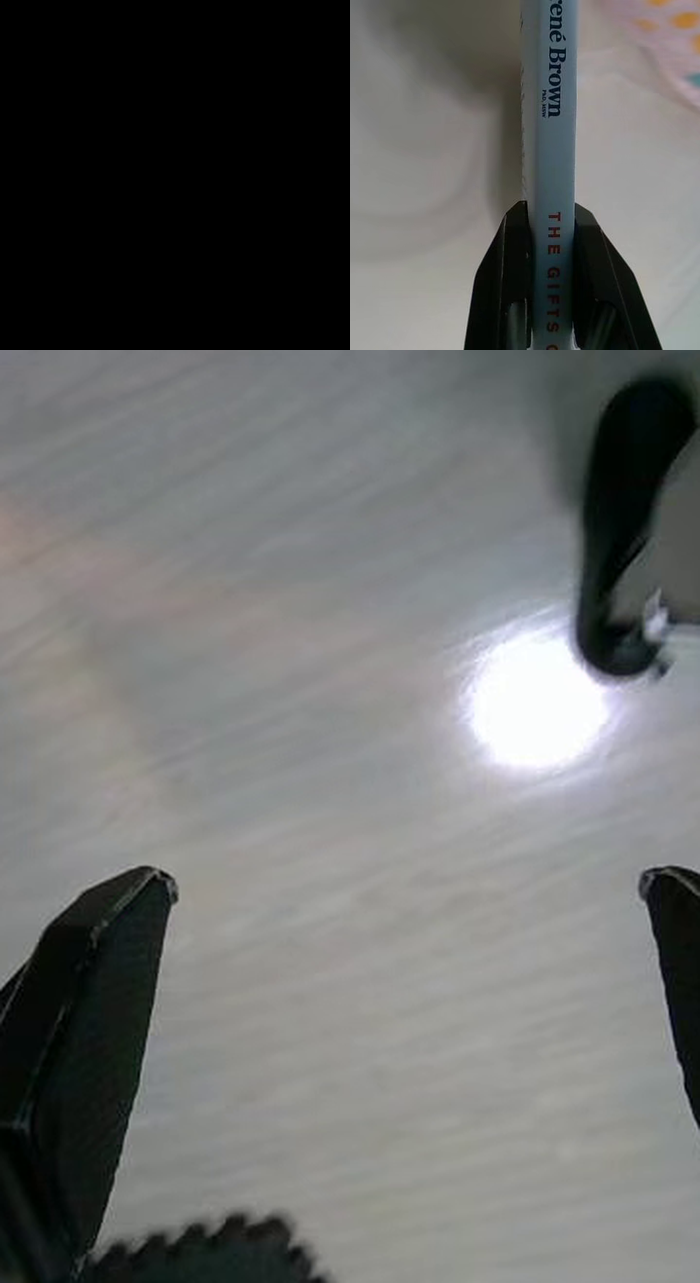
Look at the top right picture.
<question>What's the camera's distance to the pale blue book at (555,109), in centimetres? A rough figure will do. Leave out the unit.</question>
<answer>7</answer>
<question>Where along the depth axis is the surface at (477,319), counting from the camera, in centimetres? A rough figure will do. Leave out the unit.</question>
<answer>6</answer>
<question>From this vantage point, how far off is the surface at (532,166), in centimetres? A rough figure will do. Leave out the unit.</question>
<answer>8</answer>
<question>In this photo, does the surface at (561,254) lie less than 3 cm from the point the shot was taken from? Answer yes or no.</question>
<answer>no</answer>
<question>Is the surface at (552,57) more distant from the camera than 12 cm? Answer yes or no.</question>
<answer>no</answer>
